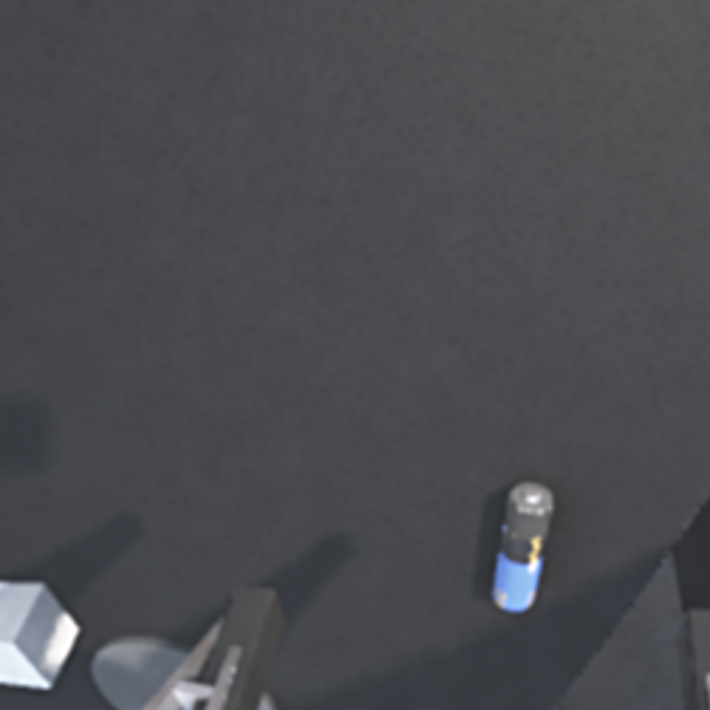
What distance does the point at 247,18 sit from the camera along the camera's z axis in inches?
7.13

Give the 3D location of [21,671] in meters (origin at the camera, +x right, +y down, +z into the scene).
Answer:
(-0.160, 0.142, 0.316)

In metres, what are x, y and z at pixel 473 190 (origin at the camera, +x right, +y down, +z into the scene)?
(0.030, -0.042, 0.194)

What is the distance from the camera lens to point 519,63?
17.4 cm

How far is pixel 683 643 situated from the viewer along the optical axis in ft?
0.386

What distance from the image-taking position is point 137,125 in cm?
20.3

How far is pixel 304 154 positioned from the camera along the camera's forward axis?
198 mm

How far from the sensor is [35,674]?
1.030 feet

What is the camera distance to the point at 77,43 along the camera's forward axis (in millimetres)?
193

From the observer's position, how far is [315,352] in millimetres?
231

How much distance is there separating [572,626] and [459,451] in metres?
0.099
